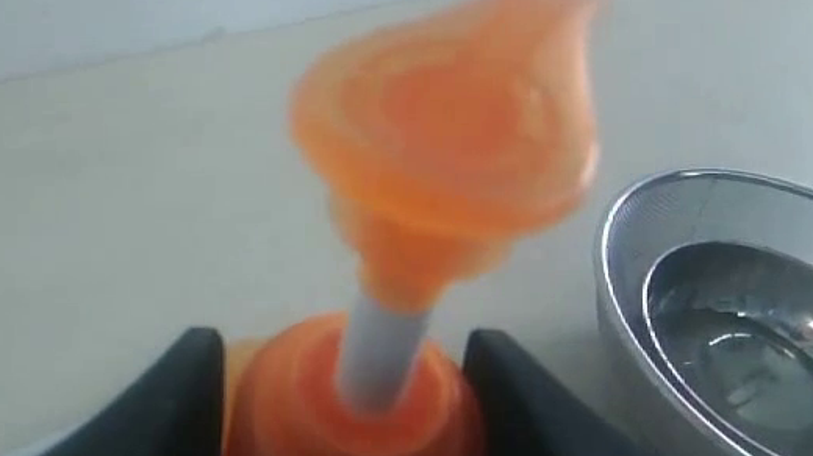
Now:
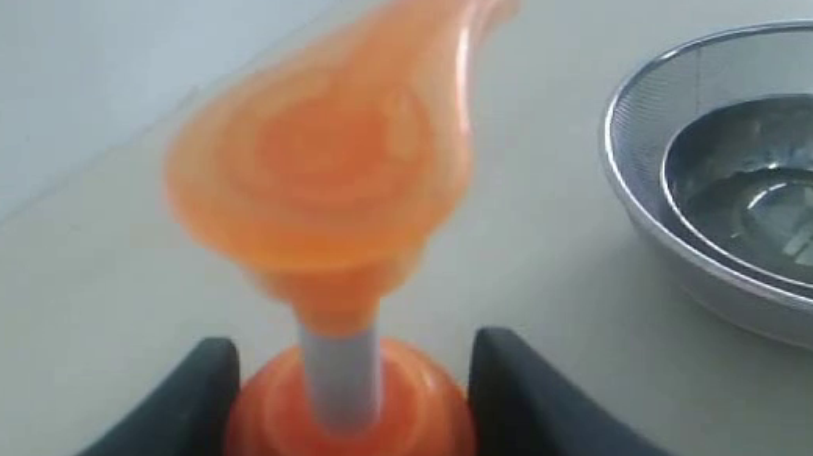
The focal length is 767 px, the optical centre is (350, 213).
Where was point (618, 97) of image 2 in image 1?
[628, 195]
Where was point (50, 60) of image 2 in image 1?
out of view
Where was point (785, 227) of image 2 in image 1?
[737, 375]
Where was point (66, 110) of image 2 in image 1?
[95, 0]
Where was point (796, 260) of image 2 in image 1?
[737, 409]
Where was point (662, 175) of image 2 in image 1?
[645, 283]
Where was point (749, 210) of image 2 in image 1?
[709, 346]
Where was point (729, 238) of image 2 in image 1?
[682, 364]
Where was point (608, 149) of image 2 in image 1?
[604, 240]
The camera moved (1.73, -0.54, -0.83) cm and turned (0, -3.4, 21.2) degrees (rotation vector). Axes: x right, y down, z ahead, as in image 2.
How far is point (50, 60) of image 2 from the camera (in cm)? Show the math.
In image 1: out of view, so can't triangulate
Depth ≈ 52.6 cm
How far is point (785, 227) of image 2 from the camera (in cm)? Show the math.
In image 1: (737, 375)
Lens distortion: small
With the camera's turn undone = (737, 375) rotated by (0, 3.4, -21.2) degrees = (829, 216)
Shift in x = 829 − 785 = 44 px
Pixels from centre = 829 − 350 = 479 px
Depth = (focal length × move right − pixels from centre × move ahead) ÷ shift = (767 × 1.73 − 479 × (-0.83)) ÷ 44 = (1326.91 − (-397.57)) ÷ 44 = 1724.48 ÷ 44 = 39.2 cm
